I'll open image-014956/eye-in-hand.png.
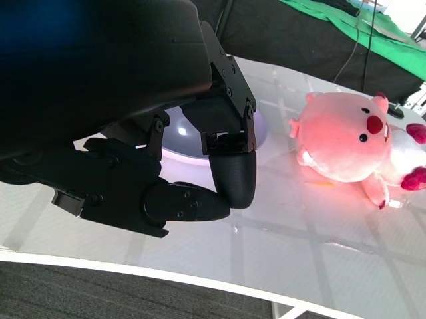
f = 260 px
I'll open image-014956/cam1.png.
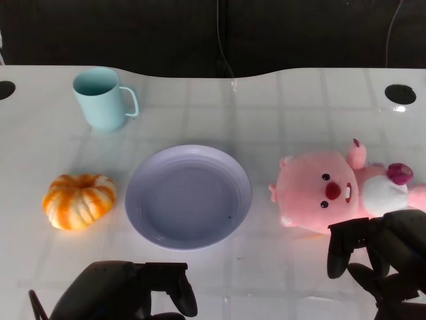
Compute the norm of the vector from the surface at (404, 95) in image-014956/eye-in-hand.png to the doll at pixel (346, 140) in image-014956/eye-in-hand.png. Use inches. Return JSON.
{"result_in": 31.1}

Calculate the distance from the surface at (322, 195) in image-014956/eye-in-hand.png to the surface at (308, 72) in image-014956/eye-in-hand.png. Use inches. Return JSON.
{"result_in": 28.8}

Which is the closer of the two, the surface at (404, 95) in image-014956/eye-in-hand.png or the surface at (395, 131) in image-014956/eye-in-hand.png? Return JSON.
{"result": "surface at (395, 131) in image-014956/eye-in-hand.png"}

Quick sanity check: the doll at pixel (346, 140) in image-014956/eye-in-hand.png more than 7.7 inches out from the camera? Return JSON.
{"result": true}

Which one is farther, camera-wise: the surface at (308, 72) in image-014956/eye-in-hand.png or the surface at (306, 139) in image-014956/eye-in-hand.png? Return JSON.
{"result": "surface at (308, 72) in image-014956/eye-in-hand.png"}

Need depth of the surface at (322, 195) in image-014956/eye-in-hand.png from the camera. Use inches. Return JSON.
{"result_in": 13.4}

